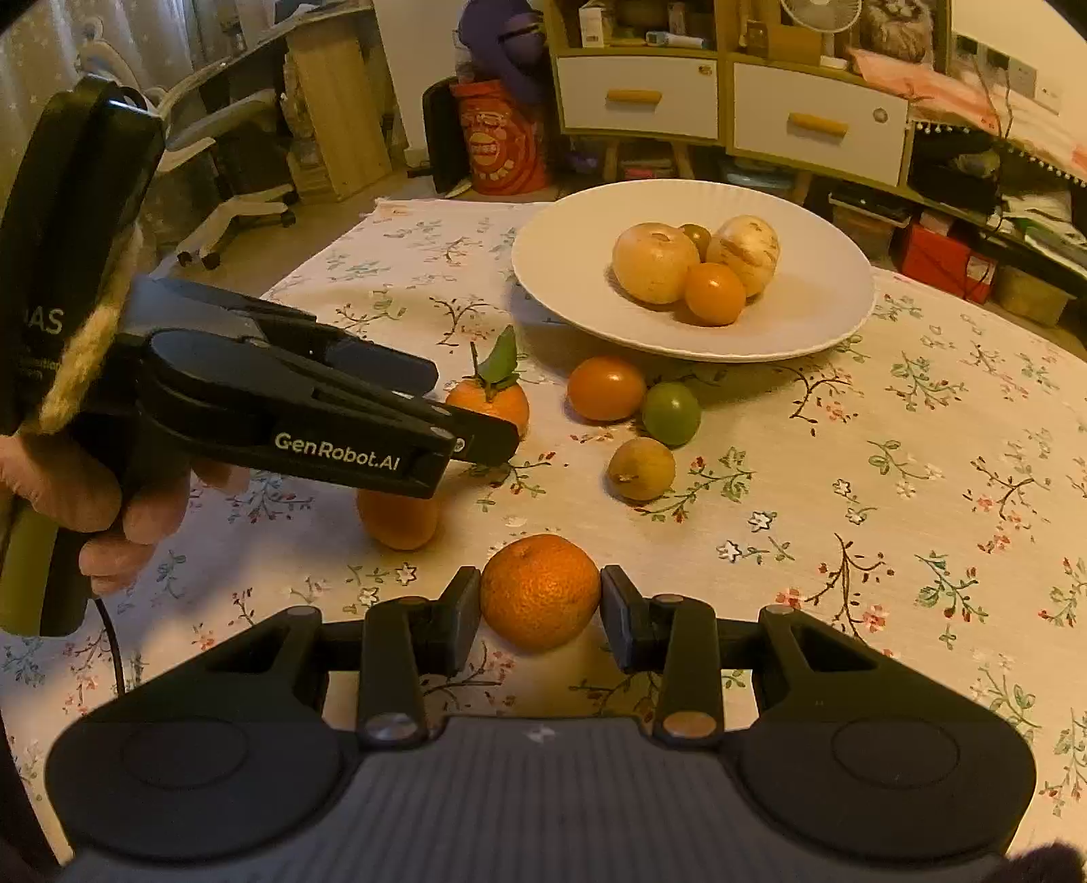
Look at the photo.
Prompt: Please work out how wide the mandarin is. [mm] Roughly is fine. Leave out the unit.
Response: 33

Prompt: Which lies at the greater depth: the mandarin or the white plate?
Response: white plate

